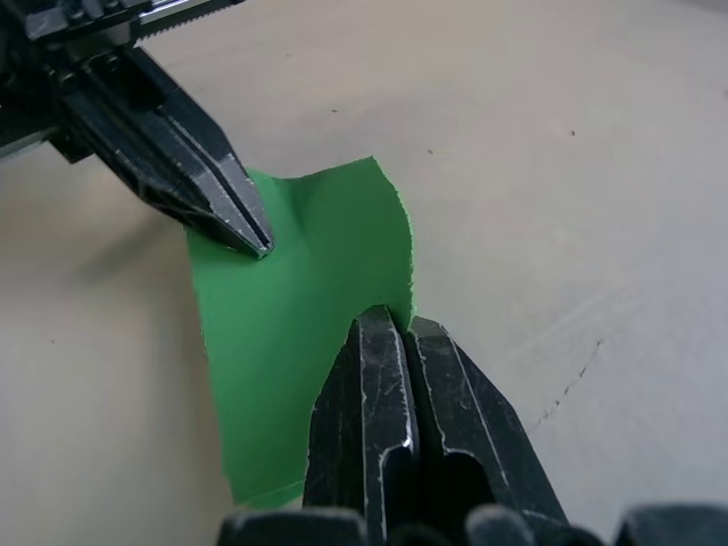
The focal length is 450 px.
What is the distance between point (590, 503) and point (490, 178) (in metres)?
0.105

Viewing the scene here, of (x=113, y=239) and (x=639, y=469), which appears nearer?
(x=639, y=469)

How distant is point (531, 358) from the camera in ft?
0.379

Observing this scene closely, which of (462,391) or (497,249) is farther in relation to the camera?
(497,249)

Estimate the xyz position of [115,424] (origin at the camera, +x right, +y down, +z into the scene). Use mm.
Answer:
(-68, 42, 121)

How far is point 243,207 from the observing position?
0.427ft

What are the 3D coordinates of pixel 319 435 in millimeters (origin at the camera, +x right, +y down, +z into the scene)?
(-6, 24, 65)

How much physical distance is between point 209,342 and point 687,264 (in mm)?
135

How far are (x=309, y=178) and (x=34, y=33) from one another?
8.0 cm

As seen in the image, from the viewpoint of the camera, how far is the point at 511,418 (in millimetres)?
65

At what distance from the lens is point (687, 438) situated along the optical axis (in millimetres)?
99

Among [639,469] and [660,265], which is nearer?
[639,469]

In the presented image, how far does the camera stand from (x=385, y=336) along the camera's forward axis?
0.261ft

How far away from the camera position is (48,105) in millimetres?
124

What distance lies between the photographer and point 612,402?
10.7 cm

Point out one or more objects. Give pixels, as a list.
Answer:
- tan table (546,170)

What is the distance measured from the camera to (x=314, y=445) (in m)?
0.064

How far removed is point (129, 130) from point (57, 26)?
0.029 meters
